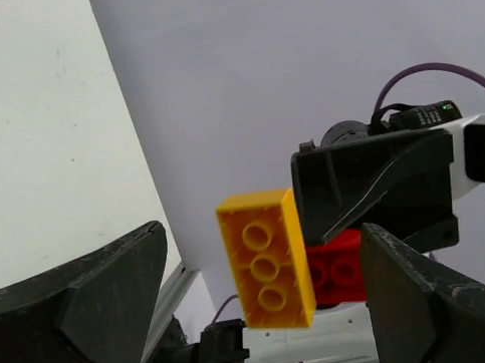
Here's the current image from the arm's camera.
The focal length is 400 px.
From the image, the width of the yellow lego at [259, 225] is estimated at 1.4 in.
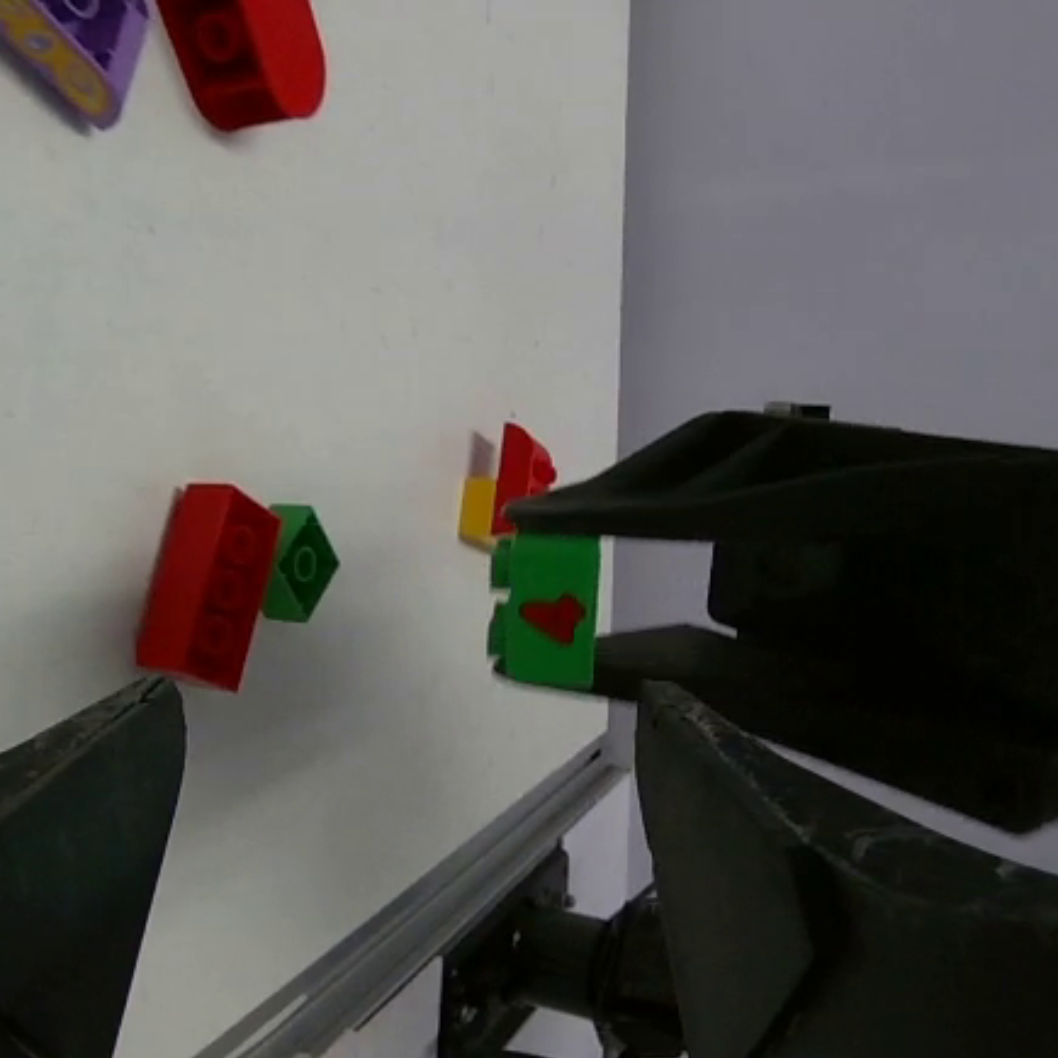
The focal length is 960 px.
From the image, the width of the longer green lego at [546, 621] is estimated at 0.9 in.
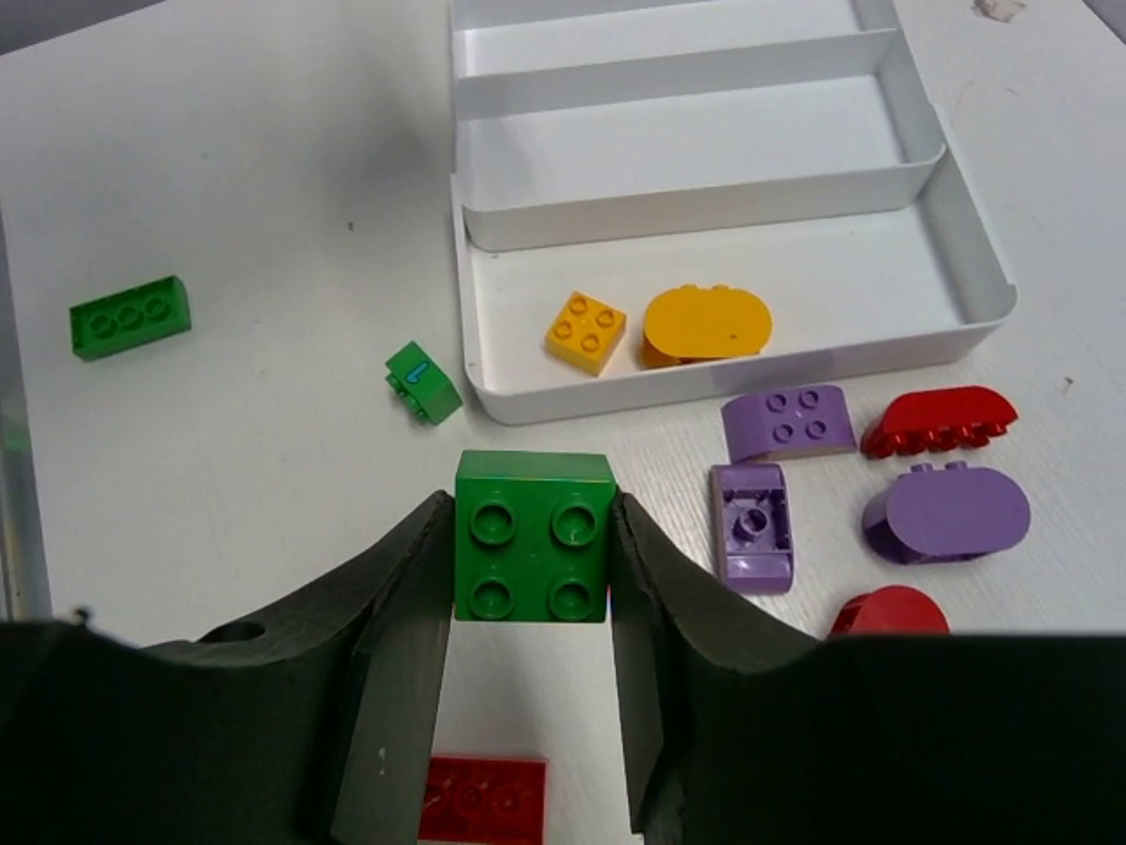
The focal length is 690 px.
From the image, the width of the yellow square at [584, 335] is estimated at 1.3 in.
